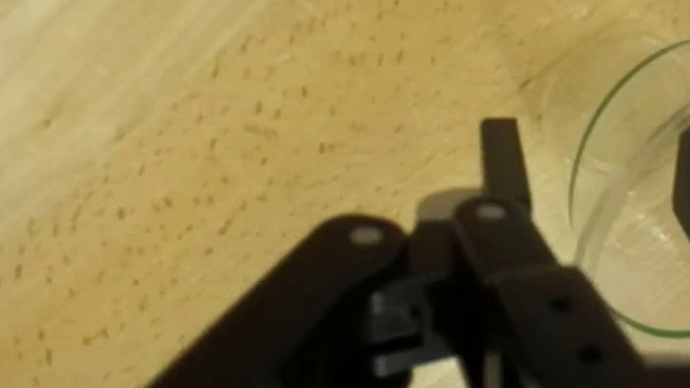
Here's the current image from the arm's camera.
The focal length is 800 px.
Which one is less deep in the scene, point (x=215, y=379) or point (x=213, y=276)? Point (x=215, y=379).
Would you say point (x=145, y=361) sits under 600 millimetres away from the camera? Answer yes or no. Yes.
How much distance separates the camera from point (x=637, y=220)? 250 millimetres.
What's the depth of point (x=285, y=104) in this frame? 243 millimetres.
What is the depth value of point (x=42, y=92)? 244 millimetres.
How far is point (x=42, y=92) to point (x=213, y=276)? 74 millimetres.
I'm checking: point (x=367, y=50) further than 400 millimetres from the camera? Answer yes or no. No.
